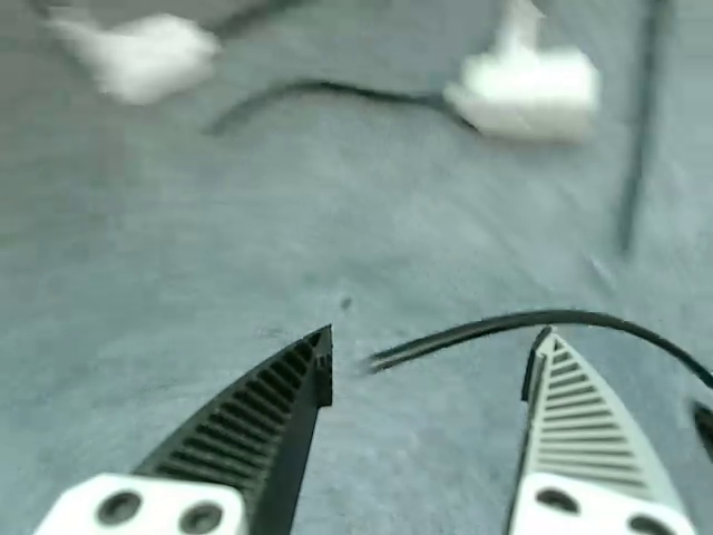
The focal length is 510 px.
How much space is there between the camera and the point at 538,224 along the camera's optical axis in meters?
0.23

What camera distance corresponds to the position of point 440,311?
23.6 centimetres

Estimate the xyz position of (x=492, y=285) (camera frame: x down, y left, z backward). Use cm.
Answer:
(1.1, -6.7, -23.3)

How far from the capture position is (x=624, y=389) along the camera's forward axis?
0.22m

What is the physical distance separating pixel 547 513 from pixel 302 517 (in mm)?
192

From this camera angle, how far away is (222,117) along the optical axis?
0.26 meters

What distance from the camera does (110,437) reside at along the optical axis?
0.26m

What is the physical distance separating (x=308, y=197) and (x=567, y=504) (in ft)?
0.65

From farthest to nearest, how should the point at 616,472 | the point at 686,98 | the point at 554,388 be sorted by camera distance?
the point at 686,98 → the point at 554,388 → the point at 616,472

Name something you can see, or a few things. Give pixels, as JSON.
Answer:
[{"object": "black cable", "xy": [501, 326]}]

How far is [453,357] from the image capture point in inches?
9.19

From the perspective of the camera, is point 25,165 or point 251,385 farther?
point 25,165

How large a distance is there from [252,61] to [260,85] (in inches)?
0.51

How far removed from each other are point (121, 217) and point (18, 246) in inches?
2.31

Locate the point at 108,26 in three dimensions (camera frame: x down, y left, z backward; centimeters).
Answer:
(-12.7, 12.9, -27.4)

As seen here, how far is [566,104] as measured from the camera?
230 mm

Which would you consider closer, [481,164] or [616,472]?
[616,472]

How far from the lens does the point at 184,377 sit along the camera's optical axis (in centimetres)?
25.2
